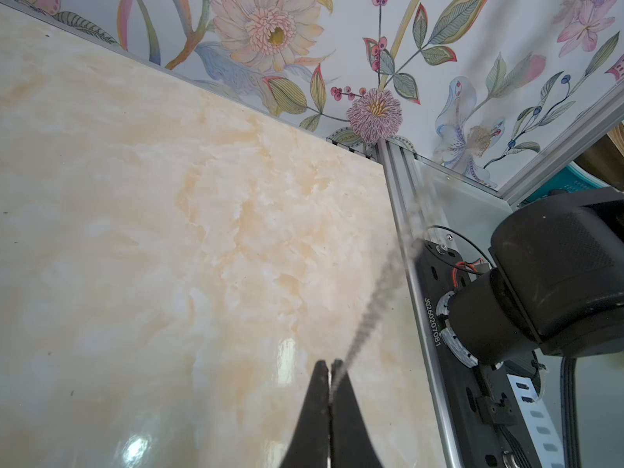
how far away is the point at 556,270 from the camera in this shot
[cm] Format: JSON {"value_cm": 14.7}
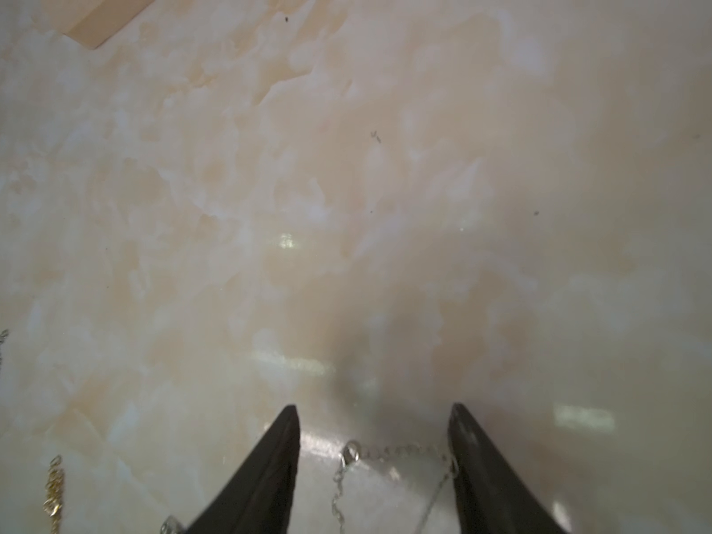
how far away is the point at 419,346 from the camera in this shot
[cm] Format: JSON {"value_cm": 10.2}
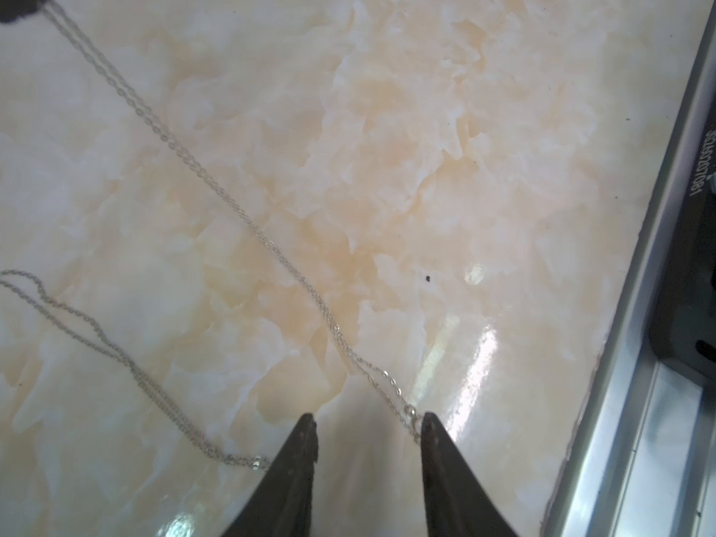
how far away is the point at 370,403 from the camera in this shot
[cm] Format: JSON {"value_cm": 12.2}
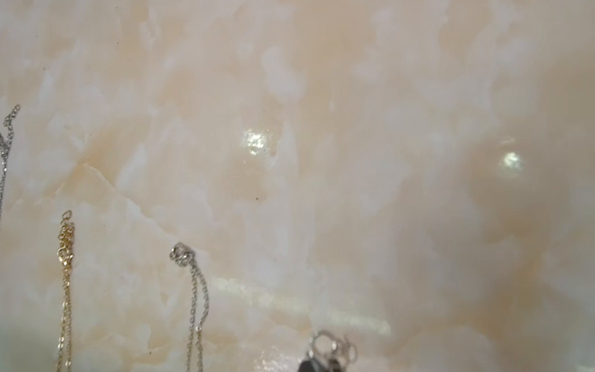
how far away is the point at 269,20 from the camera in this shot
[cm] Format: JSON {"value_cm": 16.0}
